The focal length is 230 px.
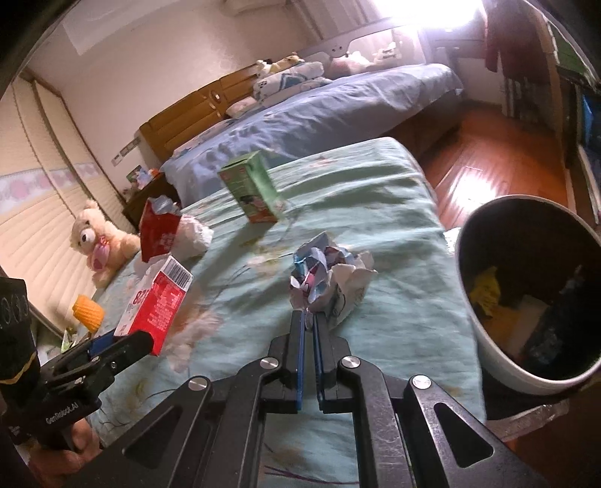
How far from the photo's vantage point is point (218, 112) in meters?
1.963

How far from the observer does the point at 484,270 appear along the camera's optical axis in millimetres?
211

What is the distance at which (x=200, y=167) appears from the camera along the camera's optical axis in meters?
0.552

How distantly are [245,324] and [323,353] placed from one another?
11.9cm

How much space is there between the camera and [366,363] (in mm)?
76

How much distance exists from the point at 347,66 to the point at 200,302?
7.449ft

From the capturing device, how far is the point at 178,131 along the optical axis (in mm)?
1802

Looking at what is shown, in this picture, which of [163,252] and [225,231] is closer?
[163,252]

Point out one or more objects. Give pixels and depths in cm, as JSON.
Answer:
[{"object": "crumpled paper wad", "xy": [327, 282], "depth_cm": 12.6}, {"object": "milk carton", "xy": [154, 300], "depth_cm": 15.6}, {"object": "trash bin", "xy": [485, 338], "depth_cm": 10.9}]

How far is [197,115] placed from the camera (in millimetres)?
1856

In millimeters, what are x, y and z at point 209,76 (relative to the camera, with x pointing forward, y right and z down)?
(1760, -1035, -1961)

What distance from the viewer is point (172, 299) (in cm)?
17.1

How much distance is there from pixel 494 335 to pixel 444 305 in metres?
0.129

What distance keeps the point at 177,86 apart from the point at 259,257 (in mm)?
2567

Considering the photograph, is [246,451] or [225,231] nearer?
[246,451]

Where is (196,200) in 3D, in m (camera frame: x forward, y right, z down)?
(0.547, -0.285, -0.151)

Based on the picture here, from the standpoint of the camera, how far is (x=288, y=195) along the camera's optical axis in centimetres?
30.9

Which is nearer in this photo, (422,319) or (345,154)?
(422,319)
